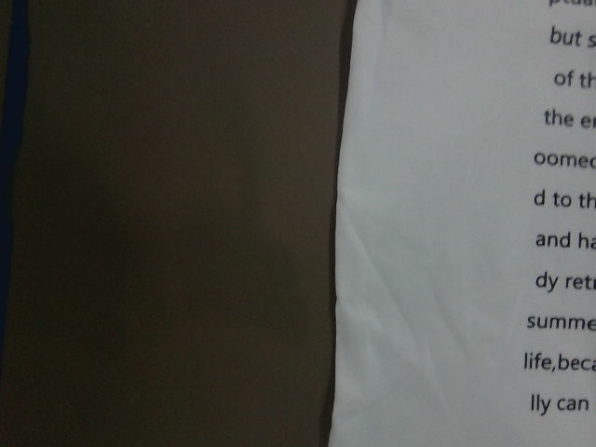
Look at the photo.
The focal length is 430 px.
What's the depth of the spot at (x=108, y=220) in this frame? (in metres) 0.203 m
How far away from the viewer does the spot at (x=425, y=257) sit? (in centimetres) 21.5 cm
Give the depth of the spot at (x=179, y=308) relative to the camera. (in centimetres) 20.5 cm
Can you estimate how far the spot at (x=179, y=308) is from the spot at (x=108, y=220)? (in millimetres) 53 mm
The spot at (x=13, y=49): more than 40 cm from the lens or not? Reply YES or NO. NO
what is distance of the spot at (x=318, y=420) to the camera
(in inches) 8.2 in
